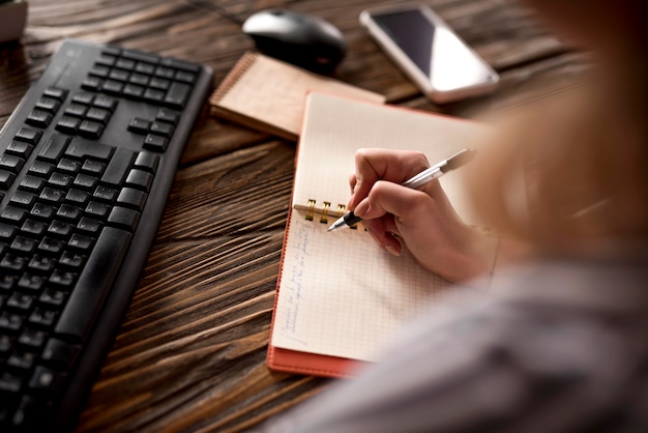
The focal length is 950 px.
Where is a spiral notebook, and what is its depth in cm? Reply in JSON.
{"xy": [348, 261], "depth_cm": 76.2}
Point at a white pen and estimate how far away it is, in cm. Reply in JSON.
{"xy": [416, 182], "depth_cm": 77.3}
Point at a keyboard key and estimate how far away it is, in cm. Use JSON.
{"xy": [93, 284], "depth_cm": 68.0}
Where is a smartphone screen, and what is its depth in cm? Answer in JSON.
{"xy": [435, 50], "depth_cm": 96.9}
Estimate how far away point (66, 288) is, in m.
0.671
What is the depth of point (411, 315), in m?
0.736
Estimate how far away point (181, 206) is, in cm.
78.7
